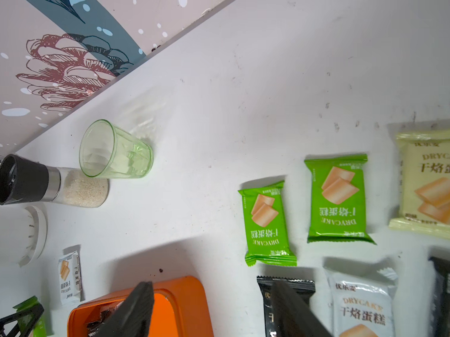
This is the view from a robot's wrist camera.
How far should the end effector advance along its axis to be level with the storage box at pixel x=189, y=309? Tell me briefly.
0.070 m.
how much left or right till im lined up with the storage box at pixel x=189, y=309
Tell me briefly.
Maybe 0.022 m left.
From the end effector's own viewpoint, up or down to point at the storage box at pixel x=189, y=309? Tell me briefly.
Down, in the image.
